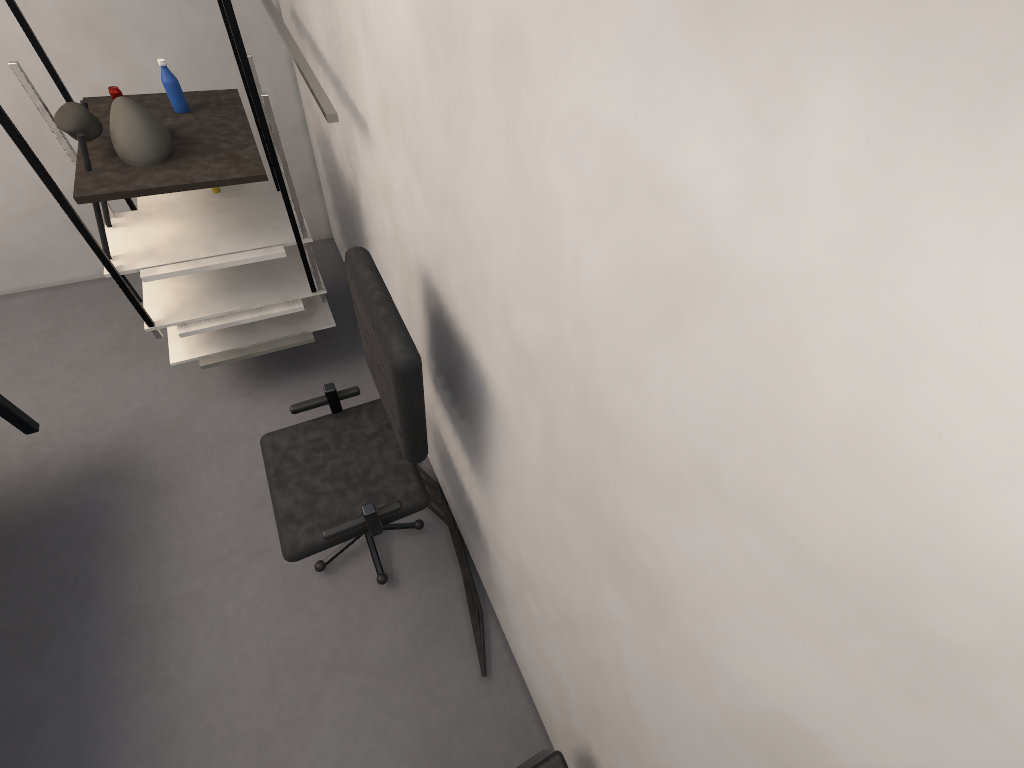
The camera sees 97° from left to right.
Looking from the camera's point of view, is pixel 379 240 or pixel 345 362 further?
pixel 345 362

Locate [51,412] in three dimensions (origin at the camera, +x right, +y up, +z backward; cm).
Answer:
(-282.0, -17.5, -277.0)

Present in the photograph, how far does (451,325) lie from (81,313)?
11.240ft

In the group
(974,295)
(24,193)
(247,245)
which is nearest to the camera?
(974,295)

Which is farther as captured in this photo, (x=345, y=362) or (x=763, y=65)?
(x=345, y=362)

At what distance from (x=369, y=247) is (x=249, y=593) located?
74.86 inches

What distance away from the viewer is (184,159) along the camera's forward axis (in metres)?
2.014

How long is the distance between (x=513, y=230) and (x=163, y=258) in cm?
218.7

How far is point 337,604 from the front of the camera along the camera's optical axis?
229.6 cm

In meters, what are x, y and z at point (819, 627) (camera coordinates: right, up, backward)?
(0.346, -0.274, -0.509)

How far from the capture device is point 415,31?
1035 millimetres

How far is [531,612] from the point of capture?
5.473 feet

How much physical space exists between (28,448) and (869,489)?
3.833 m

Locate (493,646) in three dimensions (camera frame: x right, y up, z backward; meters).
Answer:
(-0.092, -1.309, -2.256)

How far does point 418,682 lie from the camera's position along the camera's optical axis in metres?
2.131

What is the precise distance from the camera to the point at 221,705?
6.567ft

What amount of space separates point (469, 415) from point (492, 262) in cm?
72.0

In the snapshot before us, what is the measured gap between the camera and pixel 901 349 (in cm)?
35.7

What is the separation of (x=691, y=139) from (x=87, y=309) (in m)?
4.340

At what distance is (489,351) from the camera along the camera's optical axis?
123.0 cm

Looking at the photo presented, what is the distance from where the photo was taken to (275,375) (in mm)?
3119

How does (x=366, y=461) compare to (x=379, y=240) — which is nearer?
(x=366, y=461)

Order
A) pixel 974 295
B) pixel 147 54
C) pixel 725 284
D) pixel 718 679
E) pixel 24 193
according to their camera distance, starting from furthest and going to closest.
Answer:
1. pixel 24 193
2. pixel 147 54
3. pixel 718 679
4. pixel 725 284
5. pixel 974 295
